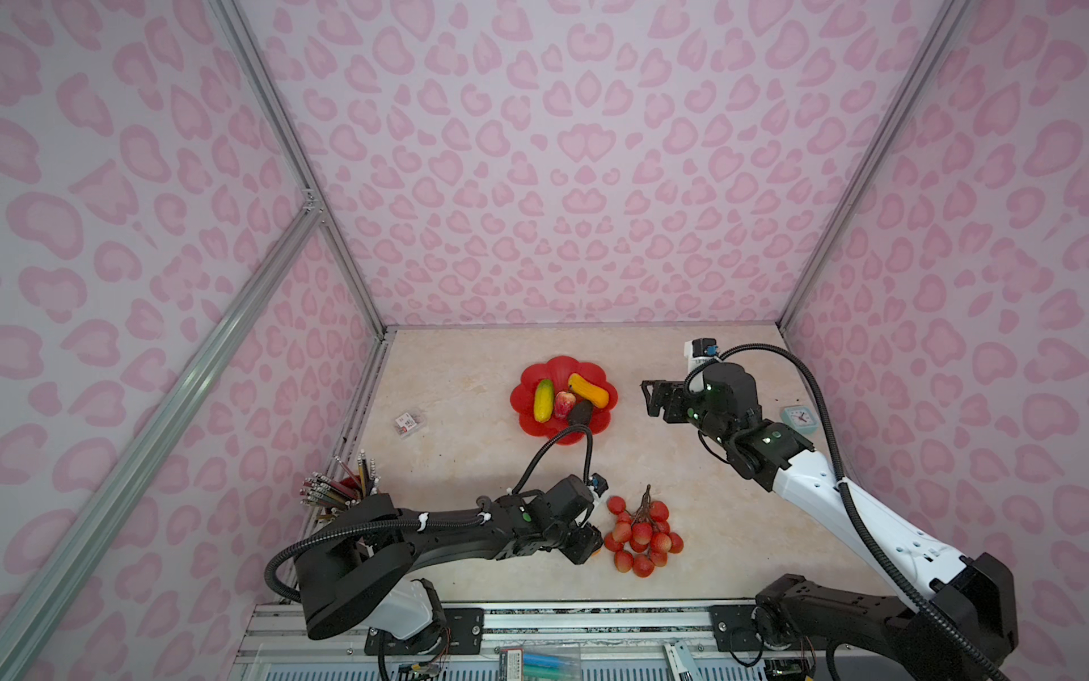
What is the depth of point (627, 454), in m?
0.97
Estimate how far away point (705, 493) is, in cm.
91.6
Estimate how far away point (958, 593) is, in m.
0.39
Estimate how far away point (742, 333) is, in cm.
122.0
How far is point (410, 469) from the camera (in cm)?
95.3
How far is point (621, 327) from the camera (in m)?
1.23
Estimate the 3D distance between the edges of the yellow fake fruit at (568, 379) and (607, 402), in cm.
11.5
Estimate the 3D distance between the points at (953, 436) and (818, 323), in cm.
44.9
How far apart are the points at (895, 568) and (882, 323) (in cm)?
70.7
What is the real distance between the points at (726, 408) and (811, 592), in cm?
29.7
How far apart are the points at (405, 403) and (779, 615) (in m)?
0.89
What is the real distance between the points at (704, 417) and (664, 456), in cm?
34.0
